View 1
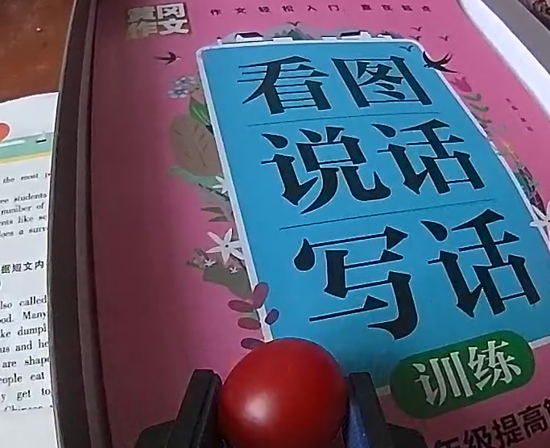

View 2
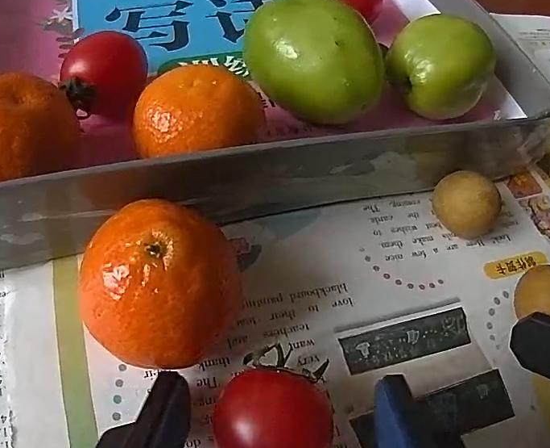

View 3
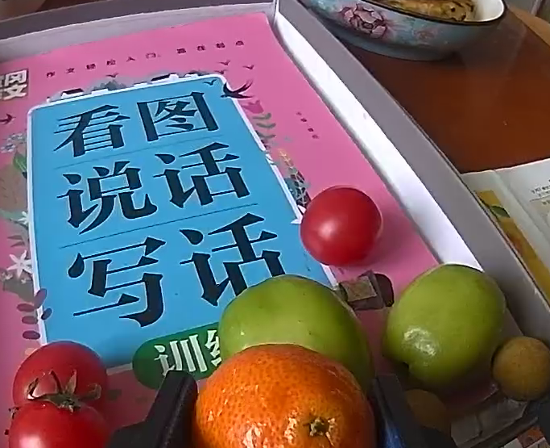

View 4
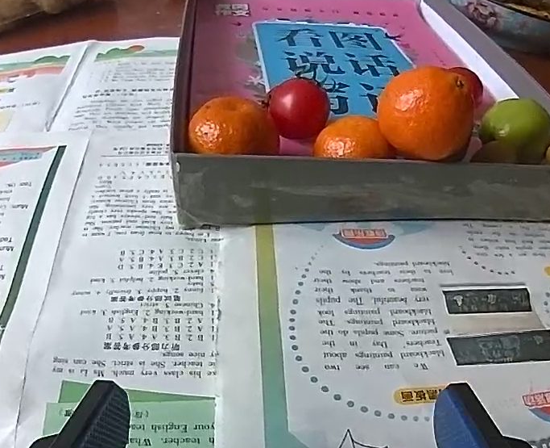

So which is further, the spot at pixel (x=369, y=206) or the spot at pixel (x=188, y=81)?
the spot at pixel (x=188, y=81)
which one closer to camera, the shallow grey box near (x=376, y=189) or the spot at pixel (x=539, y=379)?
the spot at pixel (x=539, y=379)
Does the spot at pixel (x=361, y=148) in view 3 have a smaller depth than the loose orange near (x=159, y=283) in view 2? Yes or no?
no
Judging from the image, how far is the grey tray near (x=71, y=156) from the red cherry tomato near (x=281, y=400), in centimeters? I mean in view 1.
10.3 cm
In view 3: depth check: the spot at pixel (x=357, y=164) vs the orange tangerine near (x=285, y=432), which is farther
the spot at pixel (x=357, y=164)
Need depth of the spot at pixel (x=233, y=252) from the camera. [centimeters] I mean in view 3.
20.1 cm
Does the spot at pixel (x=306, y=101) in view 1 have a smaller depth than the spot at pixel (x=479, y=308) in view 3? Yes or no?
no
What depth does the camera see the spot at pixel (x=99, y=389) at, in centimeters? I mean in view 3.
13.5 cm
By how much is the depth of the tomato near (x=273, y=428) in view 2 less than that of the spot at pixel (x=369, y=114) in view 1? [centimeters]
10.2 cm
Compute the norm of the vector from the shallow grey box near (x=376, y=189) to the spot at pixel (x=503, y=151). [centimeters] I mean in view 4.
7.4 cm
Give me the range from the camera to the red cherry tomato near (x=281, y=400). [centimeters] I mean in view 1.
10.1 cm
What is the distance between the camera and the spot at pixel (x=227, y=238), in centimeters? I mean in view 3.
20.5 cm
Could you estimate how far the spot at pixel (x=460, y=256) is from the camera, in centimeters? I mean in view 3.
20.4 cm
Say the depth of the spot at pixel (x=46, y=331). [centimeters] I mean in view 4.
18.0 cm
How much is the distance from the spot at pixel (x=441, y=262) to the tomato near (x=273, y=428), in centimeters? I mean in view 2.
9.2 cm
